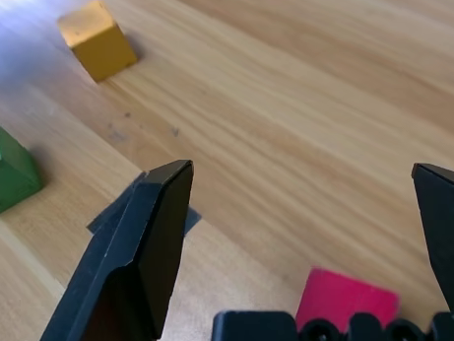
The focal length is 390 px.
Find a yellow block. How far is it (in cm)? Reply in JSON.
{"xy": [91, 31], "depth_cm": 30.3}
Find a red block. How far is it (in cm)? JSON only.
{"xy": [333, 297], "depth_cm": 18.0}
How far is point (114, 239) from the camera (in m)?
0.083
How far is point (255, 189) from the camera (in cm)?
25.2
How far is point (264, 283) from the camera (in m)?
0.217
